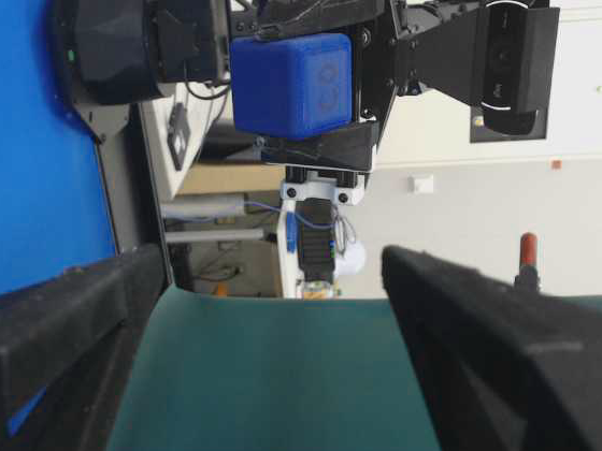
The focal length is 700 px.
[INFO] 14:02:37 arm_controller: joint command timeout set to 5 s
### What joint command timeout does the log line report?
The log line reports a joint command timeout of 5 s.

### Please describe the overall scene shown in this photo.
The photo shows an indoor workspace viewed from a robot-mounted camera, with dark, blurred gripper fingers in the foreground above a dark green surface. A black robotic arm enters from above near a blue cube, and a blue surface fills the left side. The background contains pale walls, cables and various pieces of equipment.

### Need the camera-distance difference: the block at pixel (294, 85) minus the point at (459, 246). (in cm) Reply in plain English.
-311.0 centimetres.

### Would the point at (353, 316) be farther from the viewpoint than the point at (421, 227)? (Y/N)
N

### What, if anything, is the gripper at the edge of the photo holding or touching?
The gripper at the bottom edge does not appear to be holding anything between its dark, blurred fingers.

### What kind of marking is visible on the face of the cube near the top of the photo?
Faint, letter-like or number-like characters

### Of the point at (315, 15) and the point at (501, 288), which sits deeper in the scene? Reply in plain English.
The point at (315, 15) is the more distant one.

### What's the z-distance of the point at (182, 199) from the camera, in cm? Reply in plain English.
Somewhere near 330.0 centimetres.

